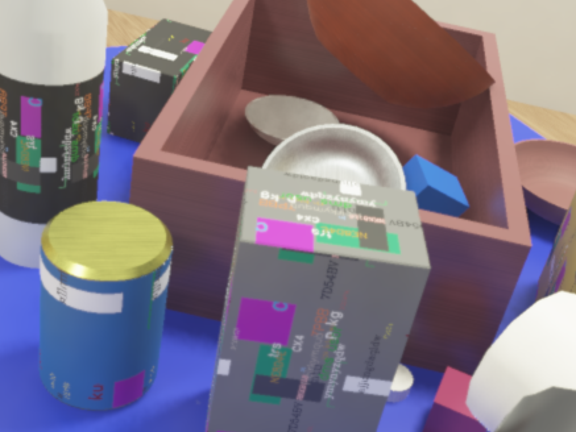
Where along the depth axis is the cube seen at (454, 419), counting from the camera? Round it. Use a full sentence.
The photo places the cube seen at (454, 419) at a depth of 0.52 metres.
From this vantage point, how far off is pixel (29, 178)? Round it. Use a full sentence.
The camera sees pixel (29, 178) at a depth of 0.57 metres.
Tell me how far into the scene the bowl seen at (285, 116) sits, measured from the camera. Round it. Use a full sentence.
Along the camera's viewing axis, the bowl seen at (285, 116) is 0.85 metres out.
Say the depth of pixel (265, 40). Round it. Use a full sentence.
The camera sees pixel (265, 40) at a depth of 0.87 metres.
